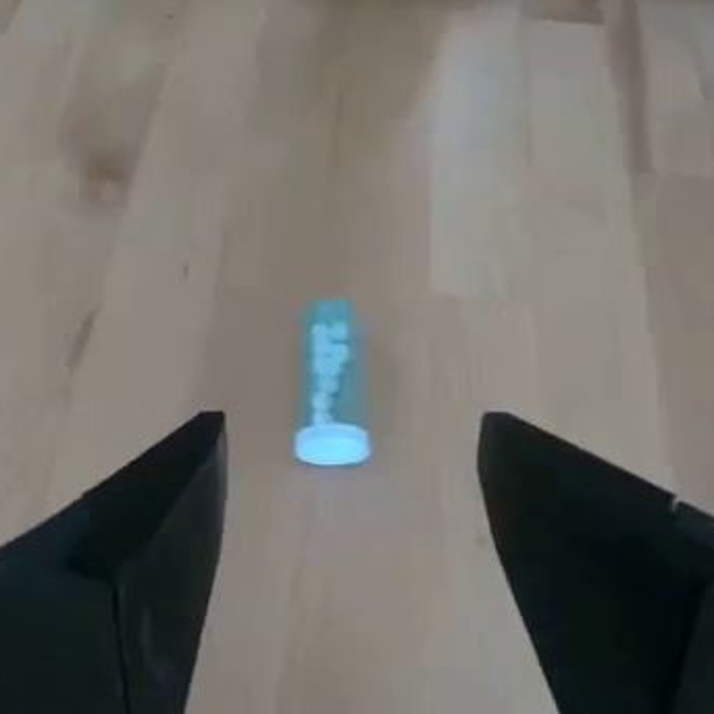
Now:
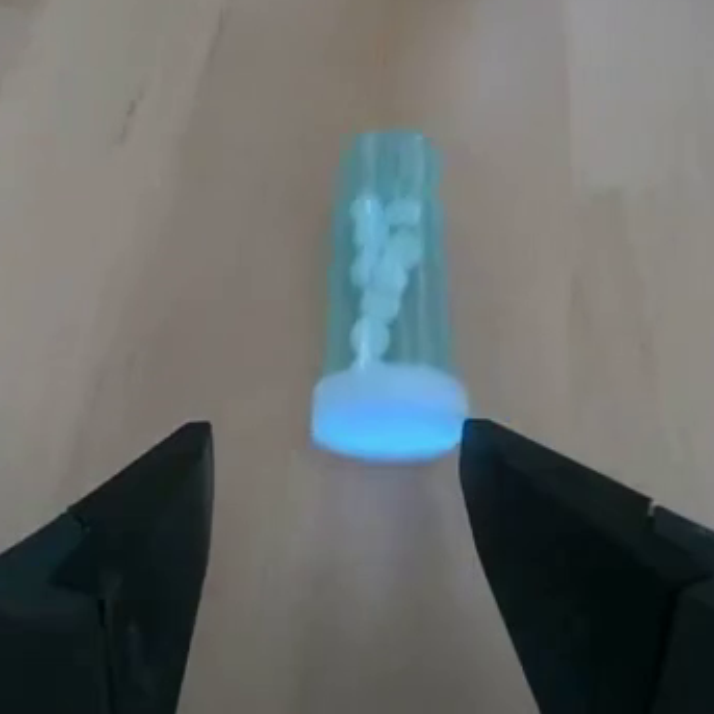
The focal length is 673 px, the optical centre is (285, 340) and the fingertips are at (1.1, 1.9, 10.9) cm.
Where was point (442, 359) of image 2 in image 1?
[358, 419]
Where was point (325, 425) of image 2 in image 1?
[302, 449]
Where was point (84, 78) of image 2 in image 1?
[156, 252]
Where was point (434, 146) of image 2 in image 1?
[349, 295]
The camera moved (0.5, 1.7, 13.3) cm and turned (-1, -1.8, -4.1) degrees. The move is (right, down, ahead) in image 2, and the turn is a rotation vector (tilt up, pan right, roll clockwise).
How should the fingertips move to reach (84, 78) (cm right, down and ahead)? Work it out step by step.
Same point in image 1: (156, 252)
Lens distortion: small
Without the rotation = (156, 252) rotated by (1, 1.8, 4.1) degrees = (184, 232)
Shift in y = 232 − 78 = 154 px
Pixels from centre = 232 − 340 = -108 px
Depth = (focal length × move down − pixels from centre × move ahead) / shift = (673 × 1.7 − (-108) × 13.3) / 154 = (1144.1 − (-1436.4)) / 154 = 2580.5 / 154 = 16.8 cm
Right of the camera = (x − centre x) × depth / focal length = (84 − 285) × 16.8 / 673 = -5.0 cm
Down from the camera = (y − centre y) × depth / focal length = (78 − 340) × 16.8 / 673 = -6.5 cm
From the fingertips = (right, down, depth) − fingertips = (-5.0, -6.5, 16.8) − (1.1, 1.9, 10.9) = (-6.1, -8.4, 5.9) cm
Between the fingers? no
